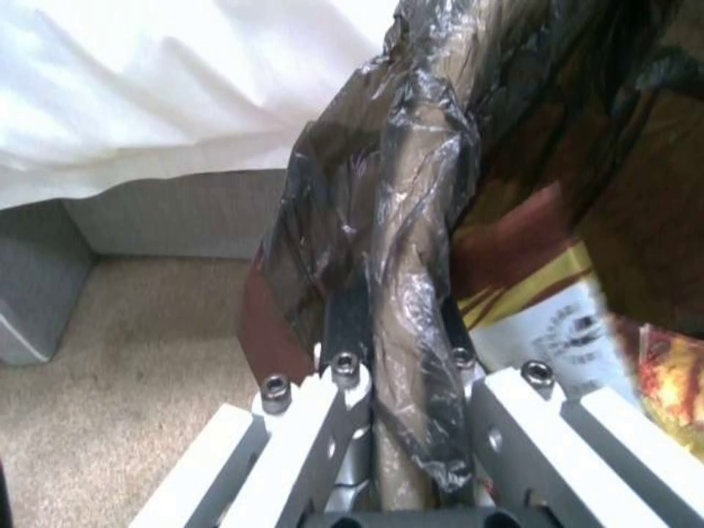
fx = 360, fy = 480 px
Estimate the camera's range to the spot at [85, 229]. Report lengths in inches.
21.1 inches from the camera.
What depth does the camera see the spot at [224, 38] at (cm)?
The camera is 23.1 centimetres from the spot at [224, 38].
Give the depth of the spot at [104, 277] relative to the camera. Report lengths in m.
Estimated at 0.567 metres.
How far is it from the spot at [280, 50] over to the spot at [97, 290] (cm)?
About 49.1 centimetres, straight-line.
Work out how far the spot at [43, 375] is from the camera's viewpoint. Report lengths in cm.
Somewhere near 48.7 centimetres.
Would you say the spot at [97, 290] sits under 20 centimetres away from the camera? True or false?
false
